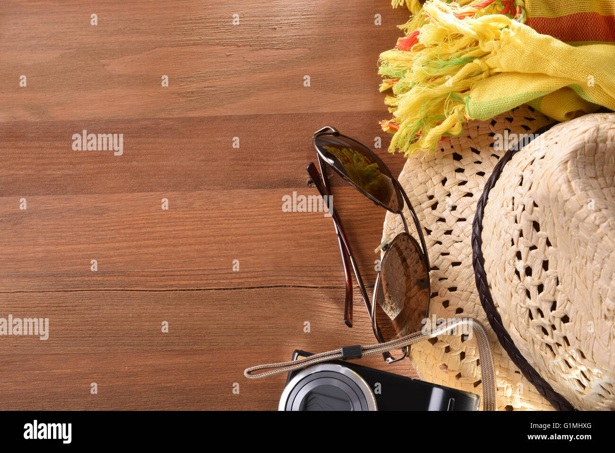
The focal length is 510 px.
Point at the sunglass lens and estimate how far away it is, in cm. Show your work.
Location: (401, 289)
Opposite edges: (397, 337), (407, 234)
Size in the image = √((407 − 397)² + (337 − 234)²) = 103 px
Actual size ≈ 5.6 cm
Depth = focal length × actual size ÷ size in the image = 510 × 5.6 ÷ 103 = 27.7 cm
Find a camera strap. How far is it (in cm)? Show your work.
Location: (399, 345)
Opposite edges: (243, 371), (491, 352)
Size in the image = √((491 − 243)² + (371 − 352)²) = 249 px
Actual size ≈ 12.5 cm
Depth = focal length × actual size ÷ size in the image = 510 × 12.5 ÷ 249 = 25.6 cm
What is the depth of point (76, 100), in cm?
33.3
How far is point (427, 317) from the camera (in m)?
0.271
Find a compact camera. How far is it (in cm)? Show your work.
Location: (366, 391)
Opposite edges: (287, 383), (479, 400)
Size in the image = √((479 − 287)² + (400 − 383)²) = 193 px
Actual size ≈ 9.9 cm
Depth = focal length × actual size ÷ size in the image = 510 × 9.9 ÷ 193 = 26.2 cm
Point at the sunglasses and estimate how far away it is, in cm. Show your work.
Location: (399, 250)
Opposite edges: (335, 128), (407, 353)
Size in the image = √((407 − 335)² + (353 − 128)²) = 236 px
Actual size ≈ 13.2 cm
Depth = focal length × actual size ÷ size in the image = 510 × 13.2 ÷ 236 = 28.5 cm
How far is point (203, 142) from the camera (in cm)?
32.5
